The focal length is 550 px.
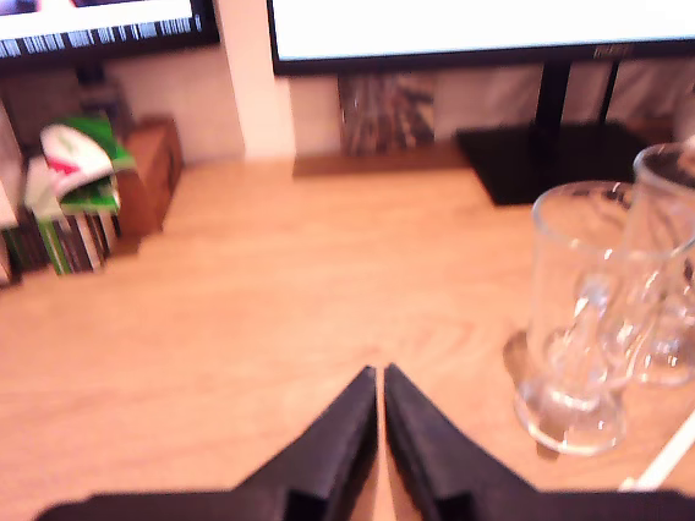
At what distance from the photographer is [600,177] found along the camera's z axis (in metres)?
0.500

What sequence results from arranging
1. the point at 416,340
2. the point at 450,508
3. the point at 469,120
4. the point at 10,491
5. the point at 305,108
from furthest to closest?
the point at 469,120 > the point at 305,108 > the point at 416,340 > the point at 10,491 > the point at 450,508

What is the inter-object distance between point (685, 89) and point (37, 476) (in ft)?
2.364

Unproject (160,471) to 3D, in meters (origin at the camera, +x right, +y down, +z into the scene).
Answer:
(-0.086, 0.098, 0.260)

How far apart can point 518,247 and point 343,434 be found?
34.7cm

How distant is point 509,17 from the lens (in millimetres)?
434

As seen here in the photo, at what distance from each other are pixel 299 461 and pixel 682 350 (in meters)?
0.301

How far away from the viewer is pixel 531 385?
0.295m

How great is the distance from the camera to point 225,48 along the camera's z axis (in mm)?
534

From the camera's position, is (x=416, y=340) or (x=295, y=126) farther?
(x=295, y=126)

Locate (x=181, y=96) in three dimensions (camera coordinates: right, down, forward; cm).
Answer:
(-16.2, -16.2, 55.2)

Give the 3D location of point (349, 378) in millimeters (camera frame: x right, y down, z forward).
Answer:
(1, 66, 307)

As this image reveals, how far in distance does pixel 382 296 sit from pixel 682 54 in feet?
1.071

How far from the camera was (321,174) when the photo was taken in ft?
1.807

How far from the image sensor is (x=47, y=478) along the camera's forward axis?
0.853 feet

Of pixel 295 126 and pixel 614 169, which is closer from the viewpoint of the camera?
pixel 614 169

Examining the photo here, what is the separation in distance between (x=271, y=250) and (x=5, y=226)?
0.593 feet

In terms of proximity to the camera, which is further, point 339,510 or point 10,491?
point 10,491

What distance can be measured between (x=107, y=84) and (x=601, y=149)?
1.589 ft

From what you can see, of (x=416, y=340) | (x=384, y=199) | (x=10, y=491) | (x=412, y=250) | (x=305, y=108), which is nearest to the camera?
(x=10, y=491)

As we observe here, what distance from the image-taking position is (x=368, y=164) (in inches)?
22.34

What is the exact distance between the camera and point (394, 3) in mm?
427

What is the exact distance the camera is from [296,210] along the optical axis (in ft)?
1.592
